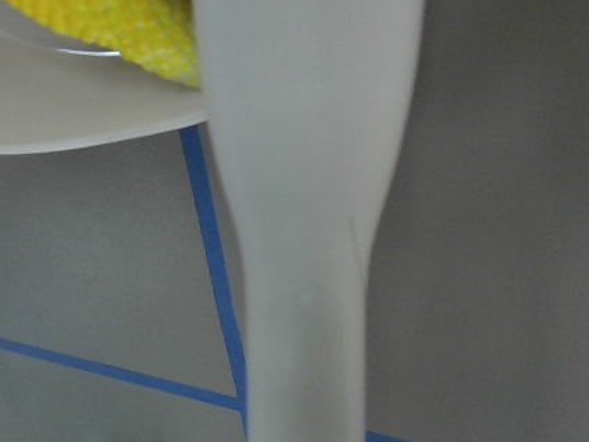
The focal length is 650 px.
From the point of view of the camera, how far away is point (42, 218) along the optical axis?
1.123 ft

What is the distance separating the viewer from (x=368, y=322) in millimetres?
285

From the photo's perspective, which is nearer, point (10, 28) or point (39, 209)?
point (10, 28)

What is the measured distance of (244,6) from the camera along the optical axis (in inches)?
4.42

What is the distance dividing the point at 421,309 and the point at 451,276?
0.073 feet

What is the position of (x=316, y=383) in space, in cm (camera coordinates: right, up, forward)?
(0.4, -3.0, 12.0)

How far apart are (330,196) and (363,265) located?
0.016 meters

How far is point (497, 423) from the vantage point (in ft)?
0.932

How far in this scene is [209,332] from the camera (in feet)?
1.090

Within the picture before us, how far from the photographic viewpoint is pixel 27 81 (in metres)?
0.215

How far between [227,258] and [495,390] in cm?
12.9

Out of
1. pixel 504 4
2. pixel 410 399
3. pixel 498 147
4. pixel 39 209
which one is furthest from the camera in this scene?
pixel 39 209

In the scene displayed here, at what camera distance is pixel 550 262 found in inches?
9.32

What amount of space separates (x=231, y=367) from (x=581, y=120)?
209 millimetres

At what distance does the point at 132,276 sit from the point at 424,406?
0.158m

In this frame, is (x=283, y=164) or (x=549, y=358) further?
(x=549, y=358)

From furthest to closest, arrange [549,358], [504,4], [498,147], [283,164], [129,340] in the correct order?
[129,340], [549,358], [498,147], [504,4], [283,164]

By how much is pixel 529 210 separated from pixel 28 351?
1.087 feet

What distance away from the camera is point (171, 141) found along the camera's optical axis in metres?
0.279

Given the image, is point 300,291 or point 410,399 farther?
point 410,399

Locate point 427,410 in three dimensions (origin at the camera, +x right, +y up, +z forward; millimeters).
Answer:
(59, -85, 297)

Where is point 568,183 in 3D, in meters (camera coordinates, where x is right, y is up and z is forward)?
(0.090, 0.012, 0.220)

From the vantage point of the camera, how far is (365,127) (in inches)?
4.70
